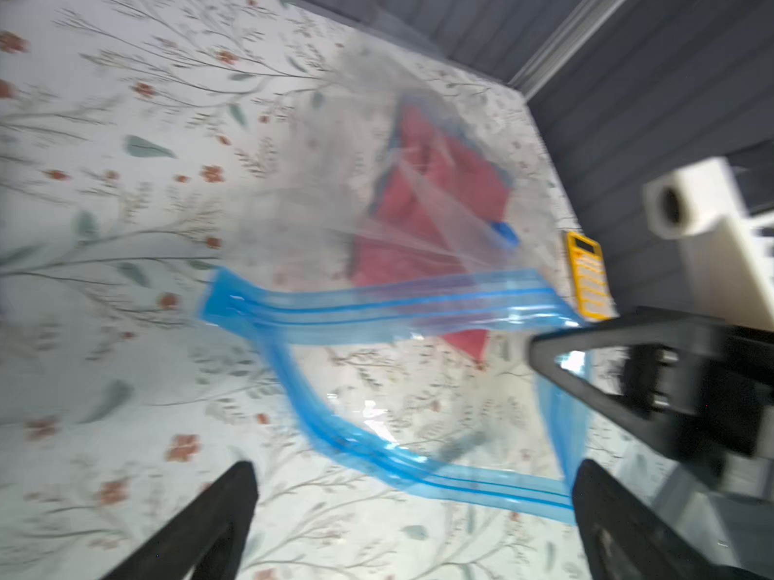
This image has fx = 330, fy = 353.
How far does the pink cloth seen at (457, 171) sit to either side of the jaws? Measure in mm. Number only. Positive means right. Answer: 64
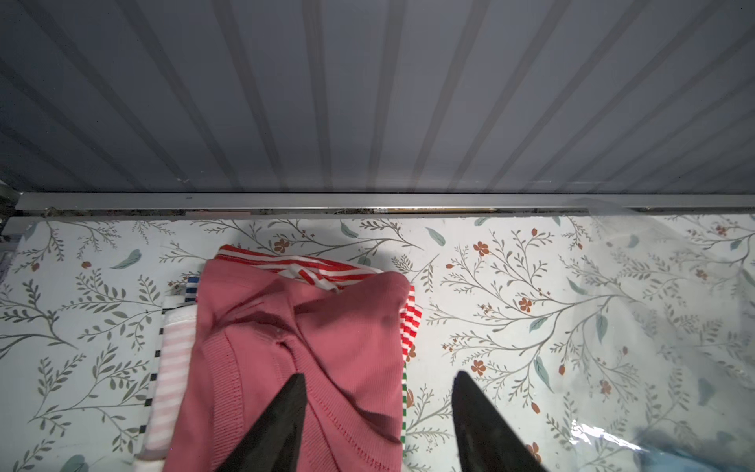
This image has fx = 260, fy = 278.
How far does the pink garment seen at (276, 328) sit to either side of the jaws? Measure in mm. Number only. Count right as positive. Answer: -76
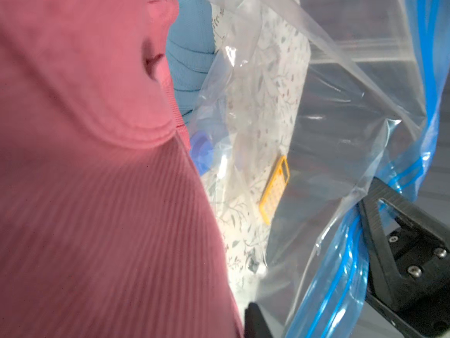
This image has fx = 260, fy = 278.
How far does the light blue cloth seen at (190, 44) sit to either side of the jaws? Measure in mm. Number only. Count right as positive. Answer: -36
